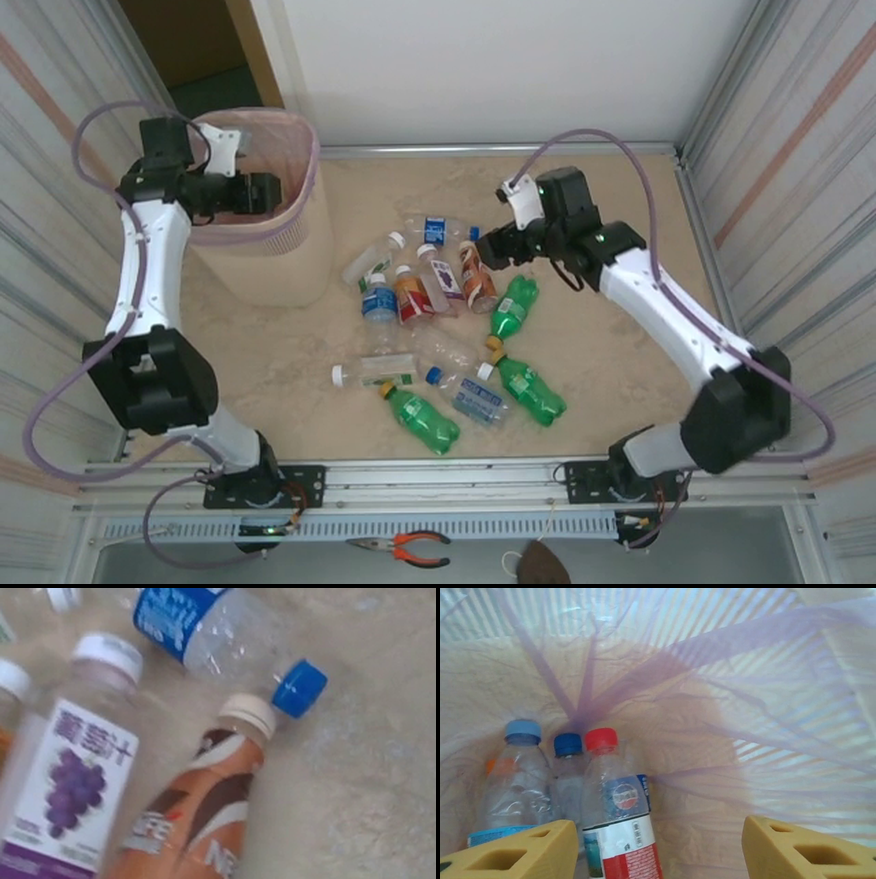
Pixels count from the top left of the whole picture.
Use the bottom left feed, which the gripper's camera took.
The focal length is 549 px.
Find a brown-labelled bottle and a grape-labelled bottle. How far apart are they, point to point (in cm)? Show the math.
Brown-labelled bottle: at (181, 854), depth ≈ 25.2 cm
Grape-labelled bottle: at (68, 785), depth ≈ 27.6 cm
Offset in the image plane ≈ 6.3 cm
Depth offset = 27.6 - 25.2 = 2.4 cm
Distance = sqrt(offset in the image plane^2 + depth offset^2) = sqrt(6.3^2 + 2.4^2) = 6.7 cm
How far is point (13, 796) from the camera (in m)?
0.27
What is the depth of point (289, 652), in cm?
31.6
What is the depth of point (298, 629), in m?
0.36
